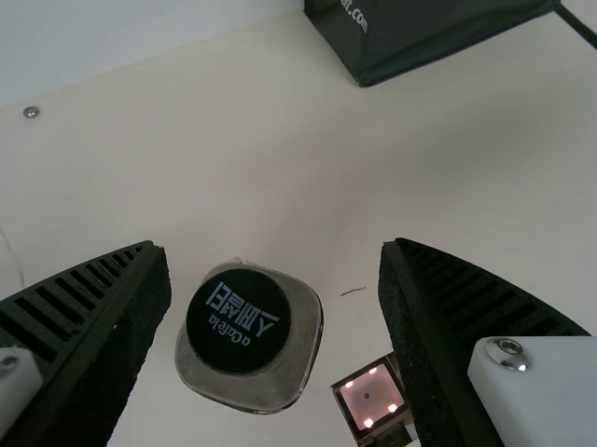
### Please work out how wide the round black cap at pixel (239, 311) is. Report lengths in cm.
Roughly 3.7 cm.

